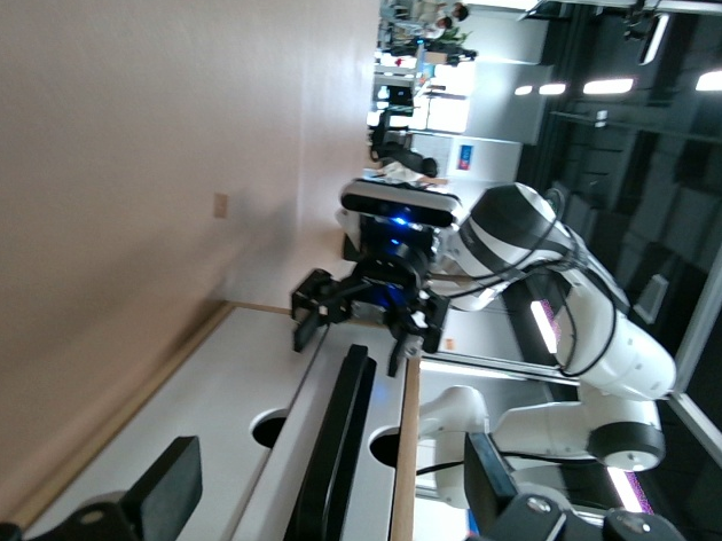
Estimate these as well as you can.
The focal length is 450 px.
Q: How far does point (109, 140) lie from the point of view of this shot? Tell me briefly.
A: I'd estimate 10.4 in.
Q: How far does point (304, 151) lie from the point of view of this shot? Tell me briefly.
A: I'd estimate 27.7 in.
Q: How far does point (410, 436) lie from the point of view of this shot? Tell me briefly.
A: I'd estimate 12.3 in.
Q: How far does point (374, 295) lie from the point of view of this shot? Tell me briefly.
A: I'd estimate 16.8 in.
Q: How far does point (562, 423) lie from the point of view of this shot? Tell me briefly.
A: I'd estimate 30.2 in.
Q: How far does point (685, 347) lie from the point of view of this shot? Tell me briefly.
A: I'd estimate 55.8 in.
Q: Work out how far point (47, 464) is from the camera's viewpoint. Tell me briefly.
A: It's roughly 9.8 in from the lens.
